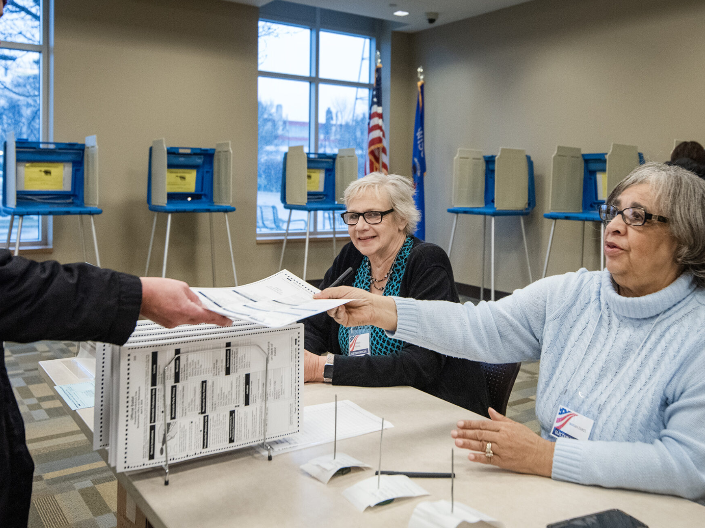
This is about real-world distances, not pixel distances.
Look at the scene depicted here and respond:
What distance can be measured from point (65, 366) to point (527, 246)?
534 cm

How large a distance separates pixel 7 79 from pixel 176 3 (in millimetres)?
1684

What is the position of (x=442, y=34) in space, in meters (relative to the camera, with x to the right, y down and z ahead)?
(0.99, -2.53, 7.50)

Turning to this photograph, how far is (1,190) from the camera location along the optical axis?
5.65 m

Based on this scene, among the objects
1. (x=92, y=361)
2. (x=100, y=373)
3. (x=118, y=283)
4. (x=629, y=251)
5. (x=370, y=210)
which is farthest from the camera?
(x=370, y=210)

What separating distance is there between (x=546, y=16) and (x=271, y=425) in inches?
236

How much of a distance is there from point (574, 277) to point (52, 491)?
2.10 m

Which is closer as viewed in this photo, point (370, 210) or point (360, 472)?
point (360, 472)

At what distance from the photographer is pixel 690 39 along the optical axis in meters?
5.25

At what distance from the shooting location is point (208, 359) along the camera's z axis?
1.20 meters

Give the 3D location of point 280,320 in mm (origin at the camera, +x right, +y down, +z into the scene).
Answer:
(-114, 88, 1080)

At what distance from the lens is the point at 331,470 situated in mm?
1206

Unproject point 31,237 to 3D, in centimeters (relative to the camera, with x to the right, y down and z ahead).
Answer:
(-284, -23, 596)

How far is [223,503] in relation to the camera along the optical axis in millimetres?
1118

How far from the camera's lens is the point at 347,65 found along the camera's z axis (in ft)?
25.8

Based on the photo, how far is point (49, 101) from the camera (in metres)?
5.88

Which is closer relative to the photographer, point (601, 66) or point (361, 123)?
point (601, 66)

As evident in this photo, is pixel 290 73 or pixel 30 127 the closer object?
pixel 30 127

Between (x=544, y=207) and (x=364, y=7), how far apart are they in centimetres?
258

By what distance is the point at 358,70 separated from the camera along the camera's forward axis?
26.1ft

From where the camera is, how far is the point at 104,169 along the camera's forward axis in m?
6.10

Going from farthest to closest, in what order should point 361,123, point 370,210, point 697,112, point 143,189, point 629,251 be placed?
1. point 361,123
2. point 143,189
3. point 697,112
4. point 370,210
5. point 629,251

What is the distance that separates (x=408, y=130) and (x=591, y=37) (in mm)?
2619
